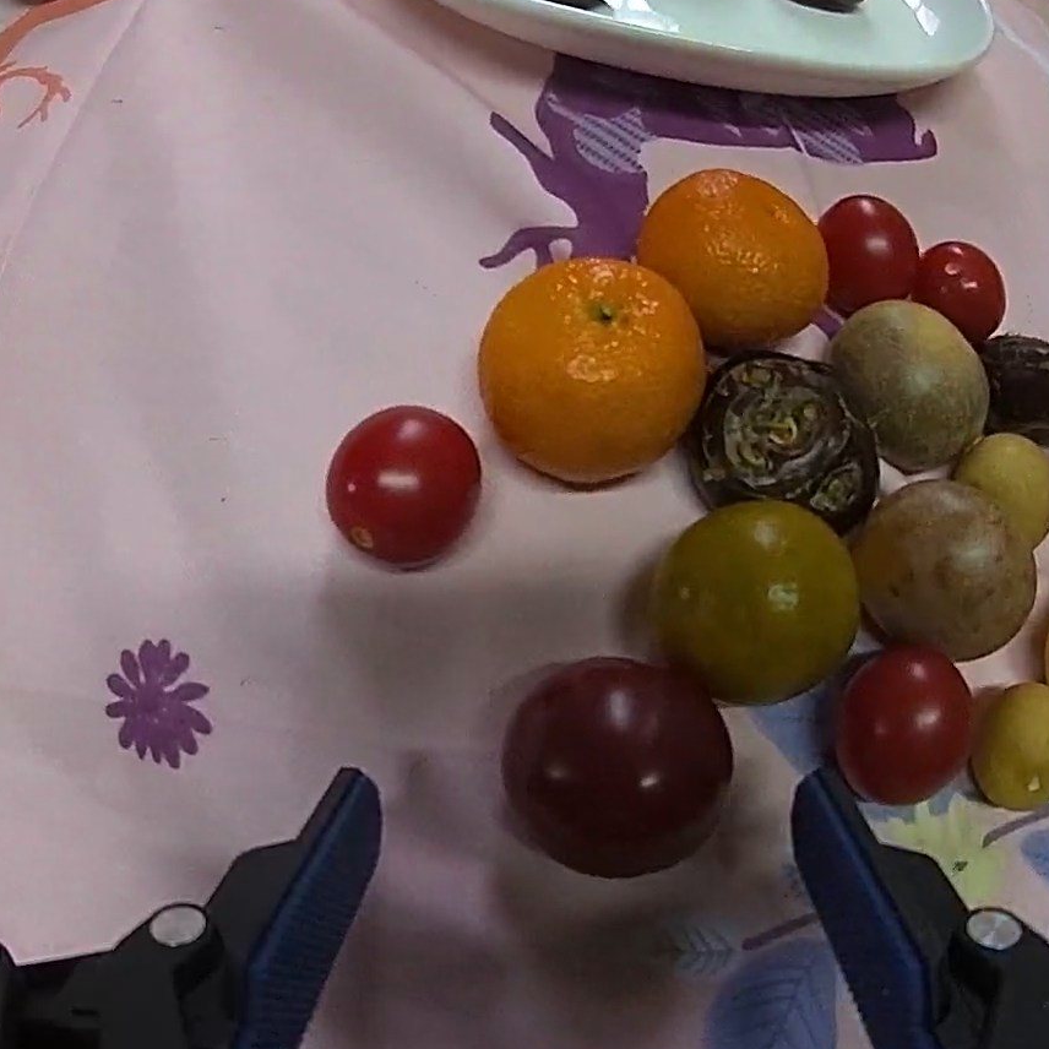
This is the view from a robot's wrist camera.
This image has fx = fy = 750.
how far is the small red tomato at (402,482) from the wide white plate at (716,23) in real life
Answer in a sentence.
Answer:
I'd say 21.7 centimeters.
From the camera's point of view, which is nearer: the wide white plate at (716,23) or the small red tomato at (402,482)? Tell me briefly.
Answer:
The small red tomato, it seems.
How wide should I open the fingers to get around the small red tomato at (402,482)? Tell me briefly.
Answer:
Best guess: 2.9 centimeters.
